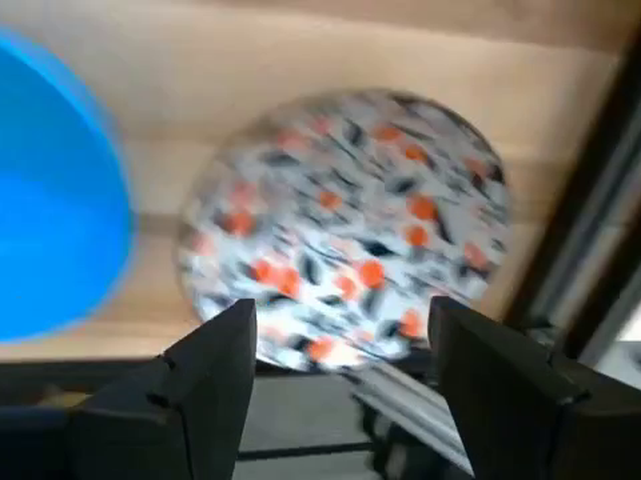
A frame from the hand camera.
| the patterned bowl at (346,227) depth from viewpoint | 18.7 centimetres |
| point (200,27) distance to camera | 16.3 centimetres |
| point (518,448) ↔ the patterned bowl at (346,227) distance | 12.5 centimetres |
| dist point (200,27) to point (429,152) | 9.9 centimetres |
| depth reading for point (225,258) | 16.7 centimetres |
